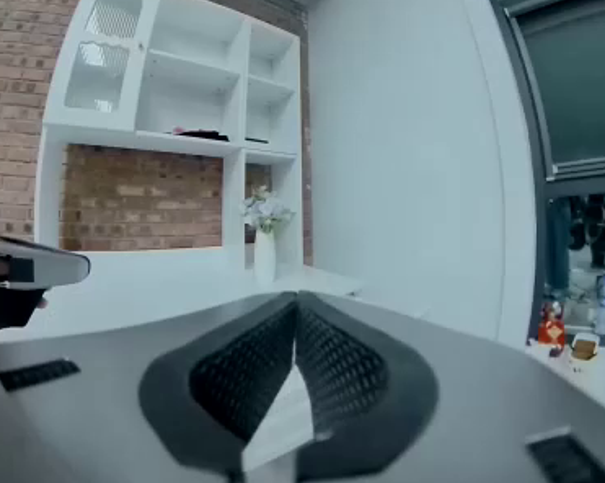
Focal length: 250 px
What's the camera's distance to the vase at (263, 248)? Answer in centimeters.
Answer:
84.8 cm
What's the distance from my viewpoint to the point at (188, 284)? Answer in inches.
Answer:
31.8 in
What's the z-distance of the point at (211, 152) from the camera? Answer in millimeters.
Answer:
971 mm
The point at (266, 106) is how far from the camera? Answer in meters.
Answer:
1.173 m
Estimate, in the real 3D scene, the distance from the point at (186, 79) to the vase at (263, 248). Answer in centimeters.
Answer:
78.7 cm
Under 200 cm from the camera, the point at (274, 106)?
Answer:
Yes
